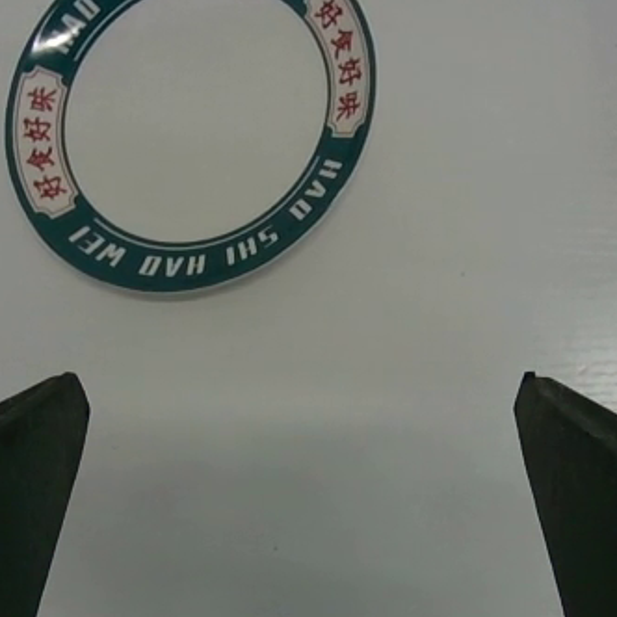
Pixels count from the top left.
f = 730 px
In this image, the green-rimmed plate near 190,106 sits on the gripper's left.
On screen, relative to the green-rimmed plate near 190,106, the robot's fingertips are lower.
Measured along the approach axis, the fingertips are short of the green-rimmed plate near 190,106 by 8 in.
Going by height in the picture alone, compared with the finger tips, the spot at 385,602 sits lower.
